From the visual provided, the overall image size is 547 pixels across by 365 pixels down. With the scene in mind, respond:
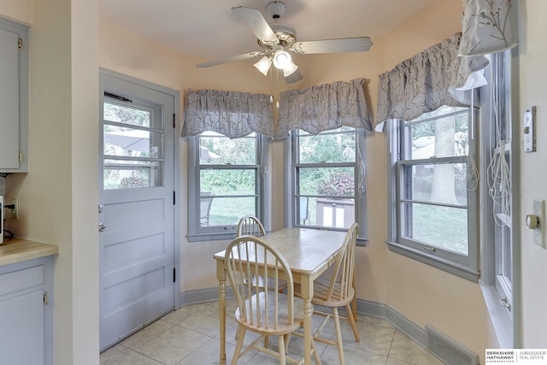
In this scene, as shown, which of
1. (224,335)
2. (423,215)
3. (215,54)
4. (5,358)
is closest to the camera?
(5,358)

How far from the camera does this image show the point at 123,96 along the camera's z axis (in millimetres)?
2445

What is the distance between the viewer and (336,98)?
2.82 m

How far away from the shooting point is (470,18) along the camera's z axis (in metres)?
1.05

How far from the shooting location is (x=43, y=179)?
1651 millimetres

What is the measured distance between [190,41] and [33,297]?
2.32 metres

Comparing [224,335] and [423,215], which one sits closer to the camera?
[224,335]

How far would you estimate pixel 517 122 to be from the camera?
0.99 m

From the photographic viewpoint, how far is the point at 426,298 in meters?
2.24

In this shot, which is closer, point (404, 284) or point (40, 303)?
point (40, 303)

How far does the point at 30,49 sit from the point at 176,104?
129cm

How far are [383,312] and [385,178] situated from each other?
49.6 inches

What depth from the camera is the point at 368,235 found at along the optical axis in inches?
109

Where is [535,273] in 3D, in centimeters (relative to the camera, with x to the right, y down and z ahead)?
(78, 27, 85)

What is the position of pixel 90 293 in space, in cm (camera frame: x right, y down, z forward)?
(-103, 63, 162)

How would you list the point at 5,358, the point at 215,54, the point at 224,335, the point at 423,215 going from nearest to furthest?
1. the point at 5,358
2. the point at 224,335
3. the point at 423,215
4. the point at 215,54

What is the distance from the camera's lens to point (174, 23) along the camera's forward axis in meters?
2.39

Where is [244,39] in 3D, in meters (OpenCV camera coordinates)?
(-0.27, -1.34, 2.68)

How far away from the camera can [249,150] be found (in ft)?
10.8

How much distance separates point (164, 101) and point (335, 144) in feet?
5.82

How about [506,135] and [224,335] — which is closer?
[506,135]

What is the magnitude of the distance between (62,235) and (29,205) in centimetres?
39

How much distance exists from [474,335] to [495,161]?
3.75ft
